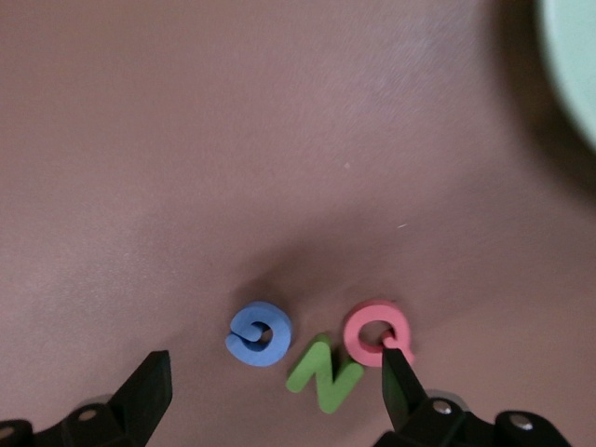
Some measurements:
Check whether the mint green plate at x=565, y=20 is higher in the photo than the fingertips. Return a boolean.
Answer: True
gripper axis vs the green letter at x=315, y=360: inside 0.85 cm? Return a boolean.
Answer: False
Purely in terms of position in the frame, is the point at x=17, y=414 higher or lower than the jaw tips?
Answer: Lower
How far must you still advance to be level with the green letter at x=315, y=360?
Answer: 1.5 cm
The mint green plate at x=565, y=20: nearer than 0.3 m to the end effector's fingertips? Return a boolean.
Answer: True
